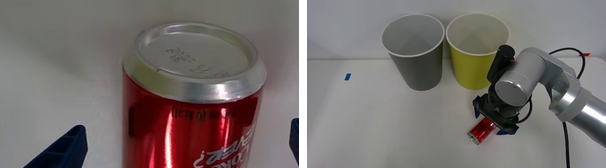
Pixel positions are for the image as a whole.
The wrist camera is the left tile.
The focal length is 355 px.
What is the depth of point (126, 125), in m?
0.127
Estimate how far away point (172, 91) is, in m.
0.106
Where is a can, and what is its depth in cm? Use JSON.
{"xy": [190, 164], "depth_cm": 11.4}
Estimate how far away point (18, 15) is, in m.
0.158
